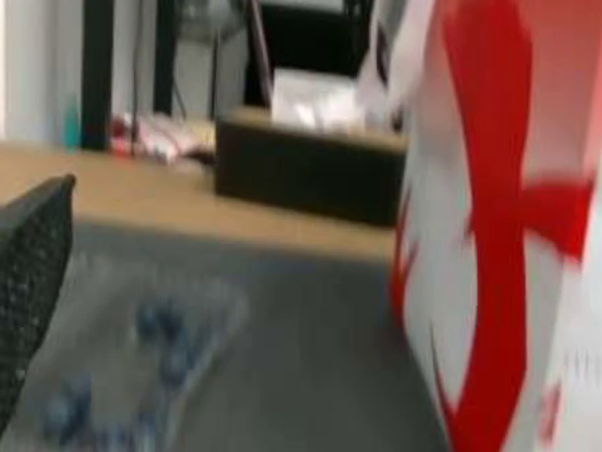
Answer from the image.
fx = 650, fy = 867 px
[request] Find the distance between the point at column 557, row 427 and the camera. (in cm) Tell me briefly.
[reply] About 28.7 cm.
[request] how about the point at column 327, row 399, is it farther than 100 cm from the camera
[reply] Nope.
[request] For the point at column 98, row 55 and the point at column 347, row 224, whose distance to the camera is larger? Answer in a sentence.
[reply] It's the point at column 98, row 55.
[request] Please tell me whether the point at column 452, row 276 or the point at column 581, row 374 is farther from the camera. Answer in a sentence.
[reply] My answer is the point at column 452, row 276.
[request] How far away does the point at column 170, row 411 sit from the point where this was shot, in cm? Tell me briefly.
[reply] Maybe 41.2 cm.
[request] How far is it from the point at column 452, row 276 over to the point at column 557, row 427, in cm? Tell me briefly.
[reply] Close to 10.4 cm.
